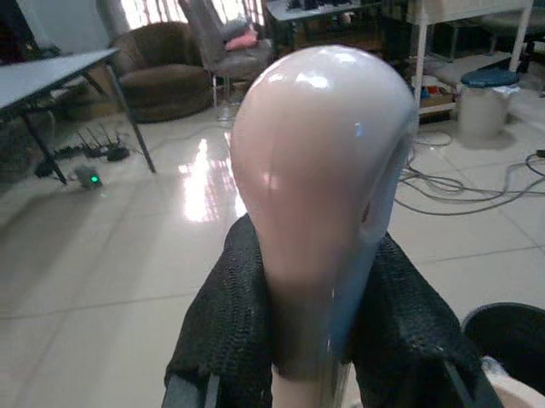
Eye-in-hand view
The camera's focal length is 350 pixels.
the spot at (396, 157) distance from lens: 62 mm
the spot at (530, 165) ↔ the spot at (396, 157) distance: 1615 mm
Euclidean the spot at (410, 265)–the spot at (377, 305): 13 mm
the spot at (314, 369) depth: 75 mm
z offset the spot at (530, 165) from the spot at (409, 269): 1273 mm
closer one (the spot at (498, 206), the spot at (377, 305)): the spot at (377, 305)
the spot at (410, 265) range from camera: 72 mm
